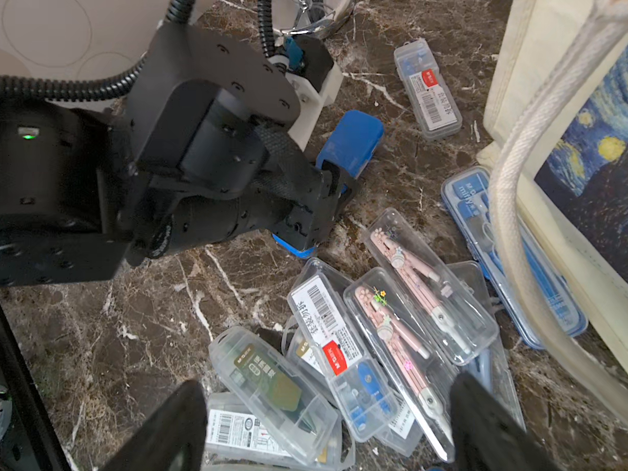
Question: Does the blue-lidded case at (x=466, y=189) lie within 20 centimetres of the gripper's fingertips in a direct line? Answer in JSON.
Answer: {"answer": false}

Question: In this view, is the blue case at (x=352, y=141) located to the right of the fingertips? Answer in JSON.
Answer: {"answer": true}

